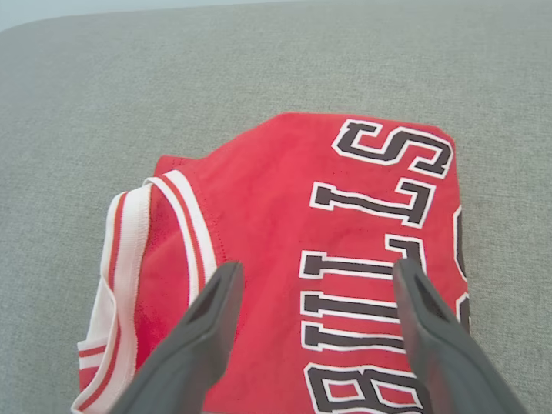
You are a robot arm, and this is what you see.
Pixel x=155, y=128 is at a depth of 34.7 cm.
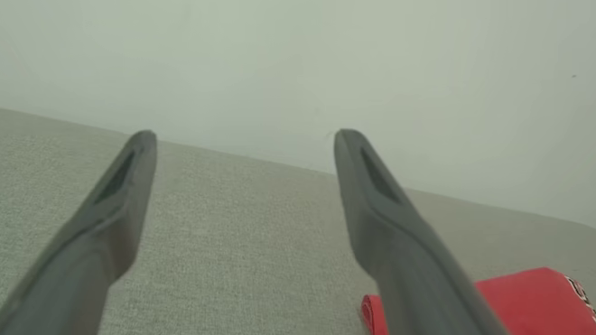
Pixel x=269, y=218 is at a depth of 41.7 cm.
